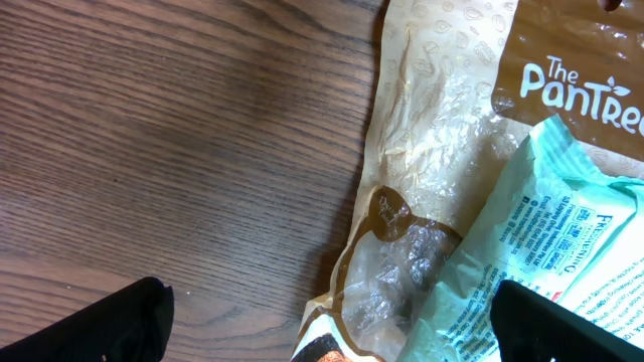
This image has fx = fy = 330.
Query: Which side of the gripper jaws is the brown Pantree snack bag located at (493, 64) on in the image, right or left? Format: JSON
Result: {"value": "right"}
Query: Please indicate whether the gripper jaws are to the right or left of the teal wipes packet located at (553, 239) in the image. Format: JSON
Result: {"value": "left"}
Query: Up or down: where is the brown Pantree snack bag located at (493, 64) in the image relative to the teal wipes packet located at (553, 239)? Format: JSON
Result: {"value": "up"}
